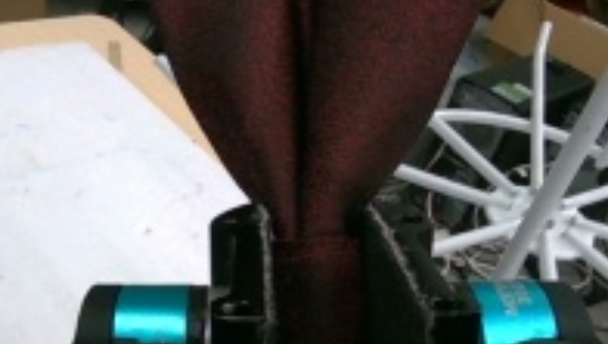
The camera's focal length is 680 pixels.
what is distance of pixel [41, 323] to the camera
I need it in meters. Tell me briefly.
Pixel [41, 323] has a depth from the camera of 0.356 meters.
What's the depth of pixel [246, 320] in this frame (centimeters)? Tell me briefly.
The distance from the camera to pixel [246, 320] is 7.6 centimeters.
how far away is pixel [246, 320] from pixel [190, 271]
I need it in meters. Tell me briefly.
The direct distance between pixel [190, 271] and pixel [246, 320] works out to 0.352 meters.
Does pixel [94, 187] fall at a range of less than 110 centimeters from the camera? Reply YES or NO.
YES
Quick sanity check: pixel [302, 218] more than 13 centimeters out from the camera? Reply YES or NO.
NO
